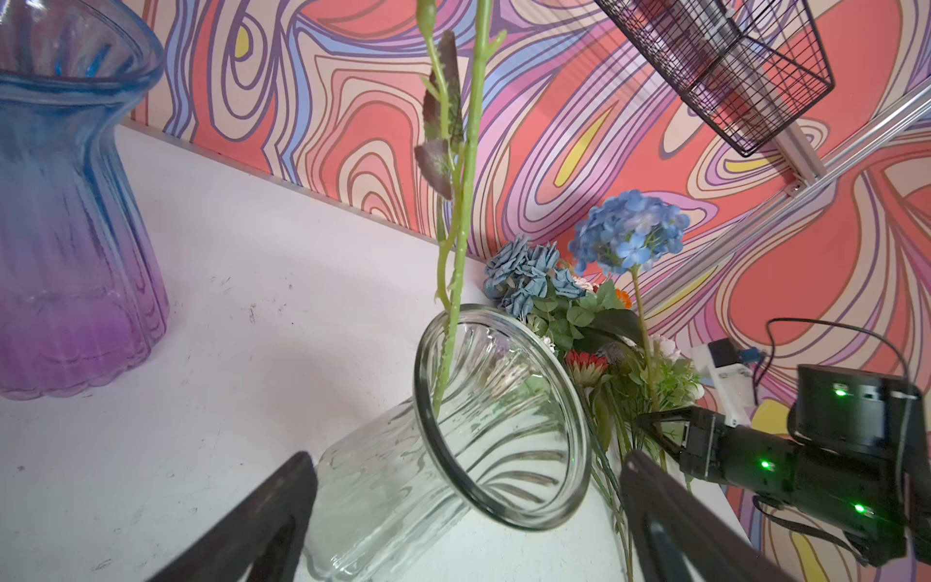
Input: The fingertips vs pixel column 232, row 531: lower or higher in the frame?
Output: higher
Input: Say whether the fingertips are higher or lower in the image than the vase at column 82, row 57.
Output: lower
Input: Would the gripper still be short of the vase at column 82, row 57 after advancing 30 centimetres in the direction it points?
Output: no
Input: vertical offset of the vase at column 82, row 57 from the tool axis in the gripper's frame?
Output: up 10.9 centimetres
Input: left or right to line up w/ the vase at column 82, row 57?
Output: left
